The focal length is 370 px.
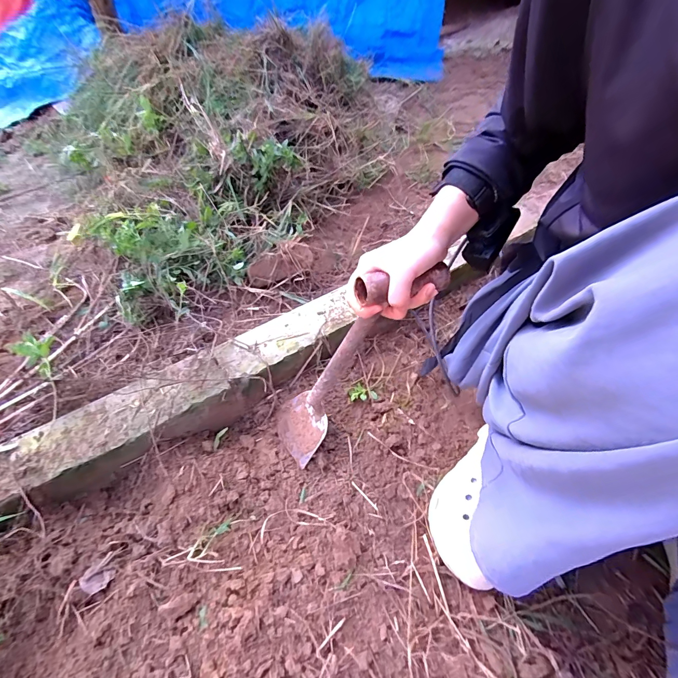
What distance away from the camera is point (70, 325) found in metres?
0.64

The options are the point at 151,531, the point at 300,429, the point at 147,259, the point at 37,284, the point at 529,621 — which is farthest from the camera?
the point at 37,284

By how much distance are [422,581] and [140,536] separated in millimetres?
315

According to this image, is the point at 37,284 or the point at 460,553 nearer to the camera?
the point at 460,553

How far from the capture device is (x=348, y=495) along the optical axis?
45.2 centimetres

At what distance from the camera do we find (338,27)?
188.7 cm

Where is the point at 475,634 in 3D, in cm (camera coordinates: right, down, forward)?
(13.4, 29.0, 36.0)

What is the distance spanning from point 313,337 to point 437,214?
0.26 meters

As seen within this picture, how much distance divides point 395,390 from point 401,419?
0.179 ft

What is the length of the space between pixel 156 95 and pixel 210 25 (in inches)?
9.74

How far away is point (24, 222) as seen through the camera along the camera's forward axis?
0.93 metres

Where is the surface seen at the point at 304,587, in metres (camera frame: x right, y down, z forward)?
(-0.036, 0.263, 0.388)

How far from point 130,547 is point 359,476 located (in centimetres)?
27.1

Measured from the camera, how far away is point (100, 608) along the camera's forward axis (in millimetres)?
373

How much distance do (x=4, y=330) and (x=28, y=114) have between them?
1.24m

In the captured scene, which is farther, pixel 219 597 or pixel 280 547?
pixel 280 547

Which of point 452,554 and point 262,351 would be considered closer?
point 452,554

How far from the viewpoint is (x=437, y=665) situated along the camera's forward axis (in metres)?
0.35

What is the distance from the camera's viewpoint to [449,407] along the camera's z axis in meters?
0.55

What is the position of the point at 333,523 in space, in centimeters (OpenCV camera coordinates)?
(-0.6, 21.6, 43.1)

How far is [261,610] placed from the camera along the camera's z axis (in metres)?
0.37

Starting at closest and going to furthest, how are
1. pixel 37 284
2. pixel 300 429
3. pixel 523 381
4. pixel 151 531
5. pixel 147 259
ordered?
1. pixel 523 381
2. pixel 151 531
3. pixel 300 429
4. pixel 147 259
5. pixel 37 284

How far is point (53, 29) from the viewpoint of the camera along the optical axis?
59.19 inches
